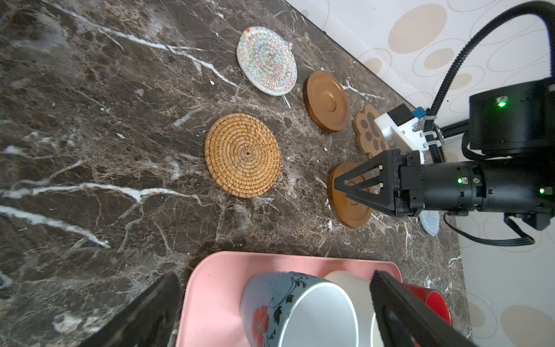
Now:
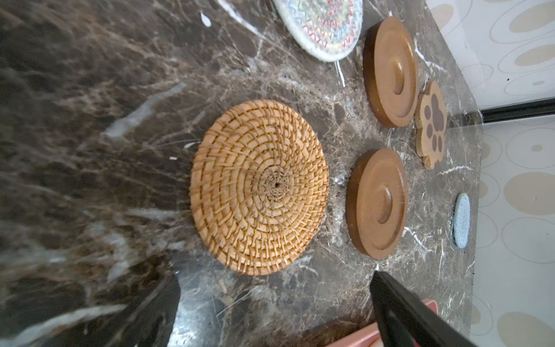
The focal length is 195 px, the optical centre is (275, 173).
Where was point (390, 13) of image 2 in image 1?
[322, 68]
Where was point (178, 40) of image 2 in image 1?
[201, 90]
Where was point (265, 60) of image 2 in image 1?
[240, 96]
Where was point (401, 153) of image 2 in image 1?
[344, 149]
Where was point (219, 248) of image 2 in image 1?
[217, 176]
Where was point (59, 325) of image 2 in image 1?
[153, 191]
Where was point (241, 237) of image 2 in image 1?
[228, 174]
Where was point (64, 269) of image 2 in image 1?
[157, 171]
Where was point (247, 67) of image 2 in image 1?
[231, 99]
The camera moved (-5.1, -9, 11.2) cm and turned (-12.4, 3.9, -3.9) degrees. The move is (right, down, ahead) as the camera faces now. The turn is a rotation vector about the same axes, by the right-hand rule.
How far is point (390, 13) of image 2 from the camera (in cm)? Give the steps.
Match in image 1: (322, 68)
Lens distortion: small, but non-square pixels can throw off triangulation
Depth ≈ 22.7 cm
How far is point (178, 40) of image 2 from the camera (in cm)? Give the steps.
Match in image 1: (201, 90)
Lens distortion: small, but non-square pixels can throw off triangulation
Depth ≈ 9.9 cm
